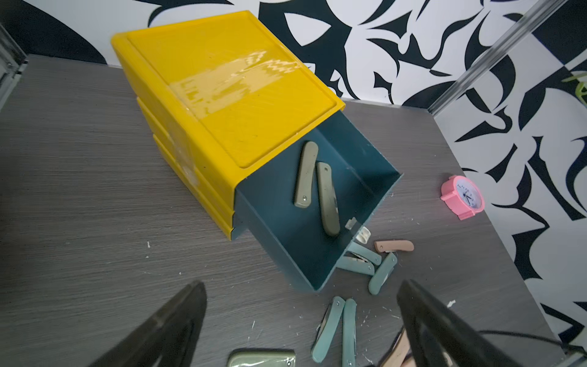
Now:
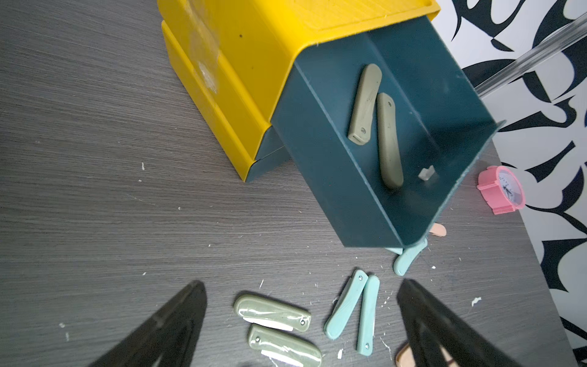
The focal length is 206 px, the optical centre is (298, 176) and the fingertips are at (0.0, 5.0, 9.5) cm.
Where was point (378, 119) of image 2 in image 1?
[318, 183]
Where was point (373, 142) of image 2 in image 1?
[315, 203]
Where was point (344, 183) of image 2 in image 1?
[279, 252]
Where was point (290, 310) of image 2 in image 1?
[277, 356]
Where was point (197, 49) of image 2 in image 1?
[180, 159]
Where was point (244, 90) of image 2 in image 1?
[214, 190]
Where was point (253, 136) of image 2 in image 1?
[227, 215]
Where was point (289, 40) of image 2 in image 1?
[231, 178]
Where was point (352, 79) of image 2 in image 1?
[295, 159]
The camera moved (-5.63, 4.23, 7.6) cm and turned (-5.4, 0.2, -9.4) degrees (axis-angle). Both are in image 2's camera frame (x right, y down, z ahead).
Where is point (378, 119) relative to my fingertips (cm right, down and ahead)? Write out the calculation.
In image 1: (318, 183)
Lens distortion: small
With the camera's turn undone = (318, 183) rotated by (5.4, -0.2, 9.4) degrees = (317, 167)
Disparity in x = 317 - 378 = -61 px
Pixels from centre = 317 - 298 = 19 px
Depth = (focal length * move right - pixels from centre * move ahead) / disparity = (206 * (-5.63) - 19 * 7.6) / (-61) = (-1159.78 - 144.4) / (-61) = -1304.18 / (-61) = 21.4 cm
Right of the camera: about 8.2 cm
Down from the camera: about -5.6 cm
Offset = (right, down, depth) - fingertips = (8.2, -5.6, 21.4) - (0.0, 5.0, 9.5) = (8.2, -10.6, 11.9) cm
Between the fingers? no
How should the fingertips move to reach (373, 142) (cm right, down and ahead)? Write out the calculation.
In image 1: (315, 203)
Lens distortion: small
With the camera's turn undone = (315, 203) rotated by (5.4, -0.2, 9.4) degrees = (311, 186)
Disparity in x = 311 - 373 = -62 px
Pixels from centre = 311 - 298 = 13 px
Depth = (focal length * move right - pixels from centre * move ahead) / disparity = (206 * (-5.63) - 13 * 7.6) / (-62) = (-1159.78 - 98.8) / (-62) = -1258.58 / (-62) = 20.3 cm
Right of the camera: about 7.4 cm
Down from the camera: about -3.1 cm
Offset = (right, down, depth) - fingertips = (7.4, -3.1, 20.3) - (0.0, 5.0, 9.5) = (7.4, -8.1, 10.8) cm
Between the fingers? no
